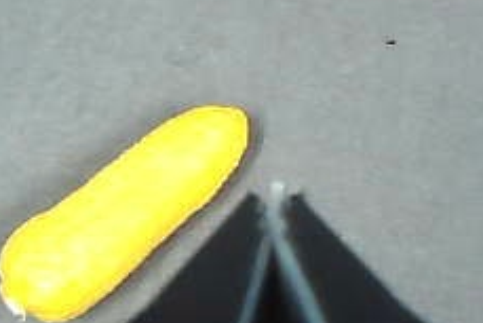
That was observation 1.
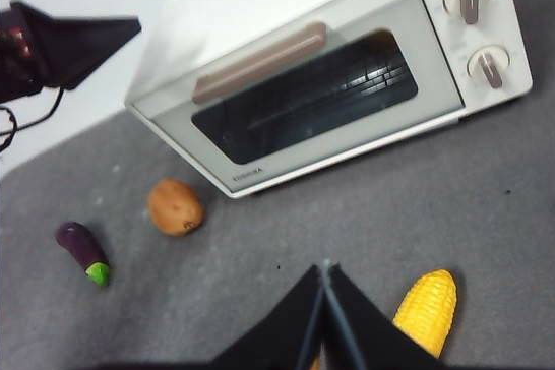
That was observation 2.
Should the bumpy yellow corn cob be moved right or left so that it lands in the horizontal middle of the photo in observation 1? right
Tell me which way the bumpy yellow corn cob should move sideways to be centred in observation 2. left
